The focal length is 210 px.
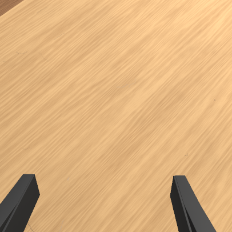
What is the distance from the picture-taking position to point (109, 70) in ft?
0.741

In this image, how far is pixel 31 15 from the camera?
0.256 meters

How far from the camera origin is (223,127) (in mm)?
200

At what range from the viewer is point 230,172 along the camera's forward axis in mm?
184

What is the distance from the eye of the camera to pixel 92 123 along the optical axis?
0.205 m

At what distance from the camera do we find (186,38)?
0.239 m

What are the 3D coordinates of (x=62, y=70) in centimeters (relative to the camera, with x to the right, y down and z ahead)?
(-5.6, -4.8, 22.7)

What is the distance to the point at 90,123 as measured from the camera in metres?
0.205

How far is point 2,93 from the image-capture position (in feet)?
0.719

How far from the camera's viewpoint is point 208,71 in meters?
0.223

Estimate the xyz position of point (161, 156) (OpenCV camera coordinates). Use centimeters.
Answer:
(4.2, 3.7, 19.1)

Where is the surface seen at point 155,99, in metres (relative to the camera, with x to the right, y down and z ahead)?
(0.040, -0.017, 0.212)
